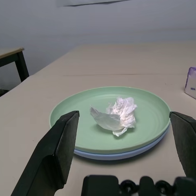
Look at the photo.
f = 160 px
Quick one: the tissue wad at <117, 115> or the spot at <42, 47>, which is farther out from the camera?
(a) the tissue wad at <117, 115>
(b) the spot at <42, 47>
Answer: b
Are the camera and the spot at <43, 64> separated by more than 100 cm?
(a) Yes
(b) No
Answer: a
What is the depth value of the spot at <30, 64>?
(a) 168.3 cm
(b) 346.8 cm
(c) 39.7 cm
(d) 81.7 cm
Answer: a
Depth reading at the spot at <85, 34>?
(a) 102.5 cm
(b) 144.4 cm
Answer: b
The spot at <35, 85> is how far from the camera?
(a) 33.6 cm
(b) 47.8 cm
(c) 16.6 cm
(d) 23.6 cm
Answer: b
